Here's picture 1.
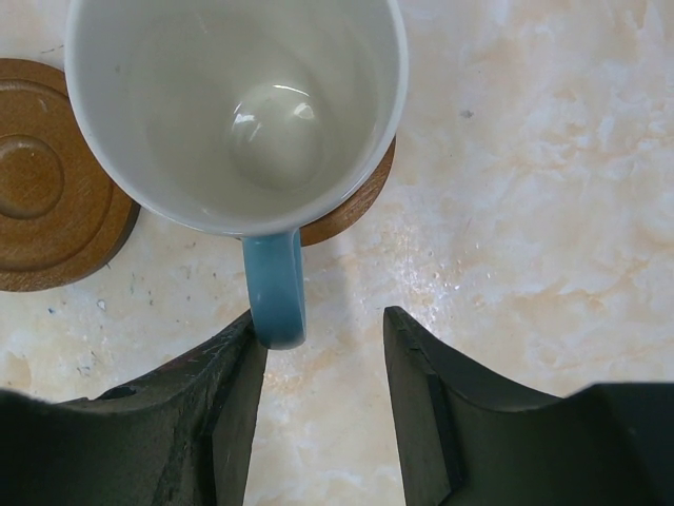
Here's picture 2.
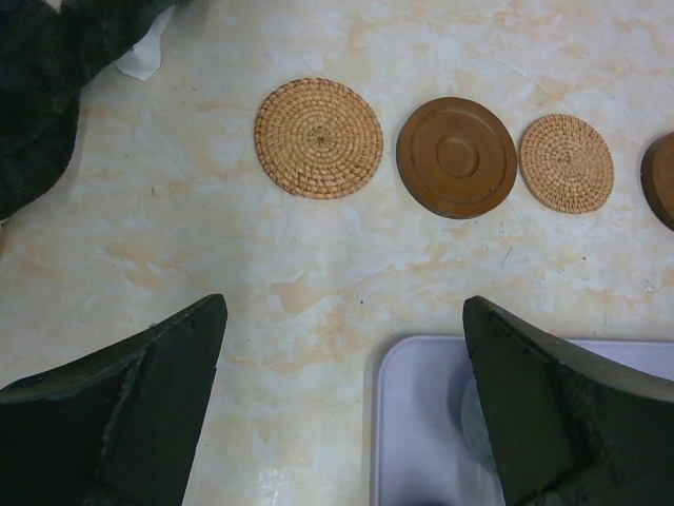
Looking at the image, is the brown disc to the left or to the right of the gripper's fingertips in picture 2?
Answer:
right
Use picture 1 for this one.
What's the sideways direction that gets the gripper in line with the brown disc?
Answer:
left
